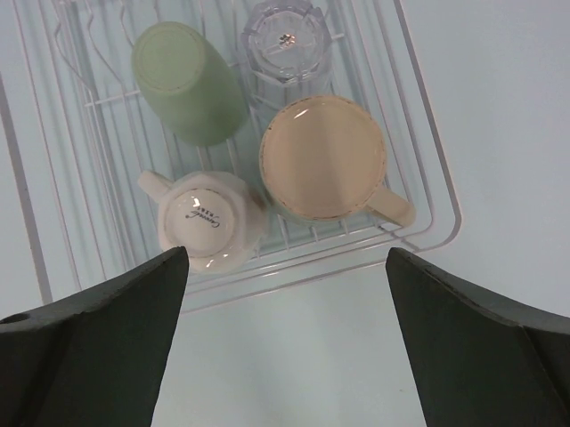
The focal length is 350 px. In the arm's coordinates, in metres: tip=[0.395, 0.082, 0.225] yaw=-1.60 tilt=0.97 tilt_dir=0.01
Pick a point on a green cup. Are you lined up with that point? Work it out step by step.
Green cup: at (189, 82)
Going straight down, the gripper lands at: (302, 247)
Offset right in the picture ≈ -0.069 m
Offset up in the picture ≈ 0.112 m
Picture right, in the arm's axes = (cos(yaw), sin(yaw)) = (cos(-1.60), sin(-1.60)) = (-0.029, -1.000)
Picture up, in the arm's axes = (-sin(yaw), cos(yaw)) = (1.000, -0.029)
Move = offset right × picture right + offset up × picture up = -0.069 × (-0.029, -1.000) + 0.112 × (1.000, -0.029) = (0.114, 0.066) m
New position = tip + move = (0.395, 0.082) + (0.114, 0.066) = (0.509, 0.148) m
Distance to move = √(0.114² + 0.066²) = 0.132 m
Lined up (within 0.02 m)? 0.132 ≥ 0.02, so no
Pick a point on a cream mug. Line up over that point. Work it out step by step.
Cream mug: at (323, 158)
Going straight down, the gripper lands at: (302, 247)
Offset right in the picture ≈ 0.018 m
Offset up in the picture ≈ 0.055 m
Picture right, in the arm's axes = (cos(yaw), sin(yaw)) = (cos(-1.60), sin(-1.60)) = (-0.029, -1.000)
Picture up, in the arm's axes = (-sin(yaw), cos(yaw)) = (1.000, -0.029)
Move = offset right × picture right + offset up × picture up = 0.018 × (-0.029, -1.000) + 0.055 × (1.000, -0.029) = (0.054, -0.020) m
New position = tip + move = (0.395, 0.082) + (0.054, -0.020) = (0.449, 0.062) m
Distance to move = √(0.054² + (-0.020)²) = 0.058 m
Already lined up (within 0.02 m)? 0.058 ≥ 0.02, so no
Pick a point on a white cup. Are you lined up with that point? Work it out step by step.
White cup: at (207, 221)
Going straight down, the gripper lands at: (302, 247)
Offset right in the picture ≈ -0.057 m
Offset up in the picture ≈ 0.018 m
Picture right, in the arm's axes = (cos(yaw), sin(yaw)) = (cos(-1.60), sin(-1.60)) = (-0.029, -1.000)
Picture up, in the arm's axes = (-sin(yaw), cos(yaw)) = (1.000, -0.029)
Move = offset right × picture right + offset up × picture up = -0.057 × (-0.029, -1.000) + 0.018 × (1.000, -0.029) = (0.020, 0.056) m
New position = tip + move = (0.395, 0.082) + (0.020, 0.056) = (0.415, 0.138) m
Distance to move = √(0.020² + 0.056²) = 0.059 m
Lined up (within 0.02 m)? 0.059 ≥ 0.02, so no
